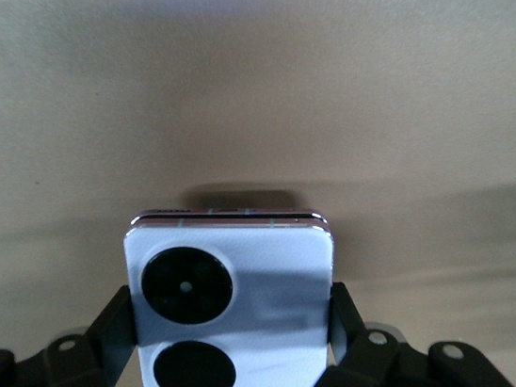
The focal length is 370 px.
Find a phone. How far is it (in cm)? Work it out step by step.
Pixel: (231, 288)
Endpoints: (132, 298), (329, 298)
Size in the image = 329 - 132 = 197 px
Actual size ≈ 7.3 cm
Distance from the camera = focal length * actual size / size in the image = 370 * 7.3 / 197 = 13.7 cm
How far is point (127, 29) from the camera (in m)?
0.134
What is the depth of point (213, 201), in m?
0.167
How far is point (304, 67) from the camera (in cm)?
13.9
